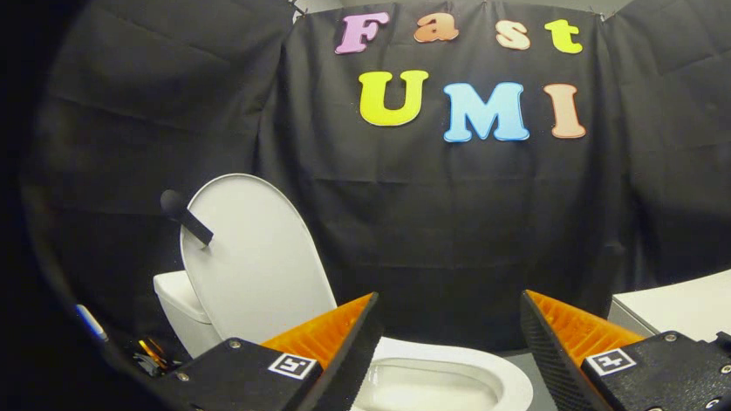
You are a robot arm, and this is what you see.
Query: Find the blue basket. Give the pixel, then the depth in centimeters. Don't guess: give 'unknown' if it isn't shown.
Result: unknown
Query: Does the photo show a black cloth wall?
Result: yes
